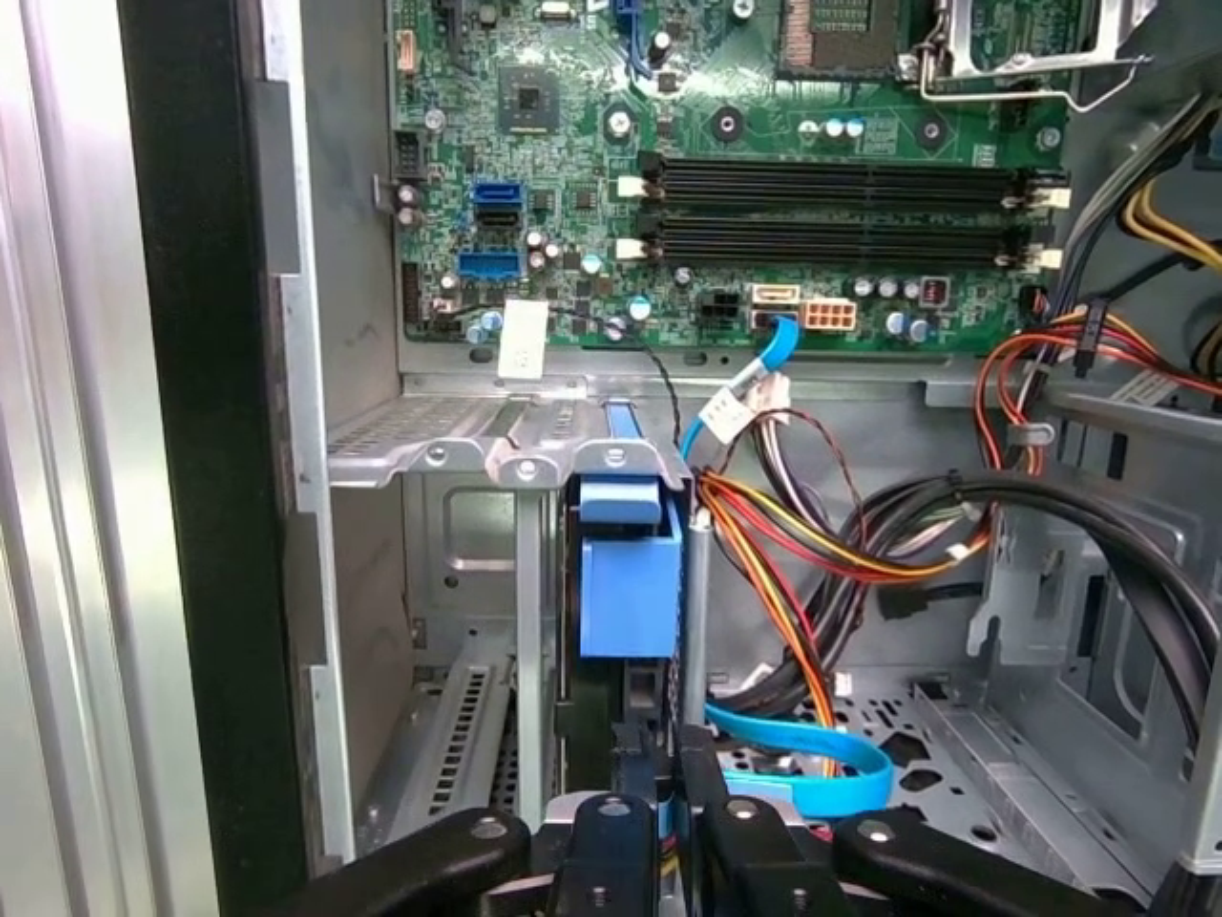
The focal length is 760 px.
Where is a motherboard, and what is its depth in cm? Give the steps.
Position in the image: (684, 172)
Endpoints: (394, 176), (1064, 176)
Apparent size = 1064 − 394 = 670 px
Physical size ≈ 23.8 cm
Depth = focal length × physical size ÷ apparent size = 760 × 23.8 ÷ 670 = 27.0 cm
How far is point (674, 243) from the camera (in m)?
0.274
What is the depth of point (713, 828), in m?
0.110
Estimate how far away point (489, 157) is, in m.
0.271
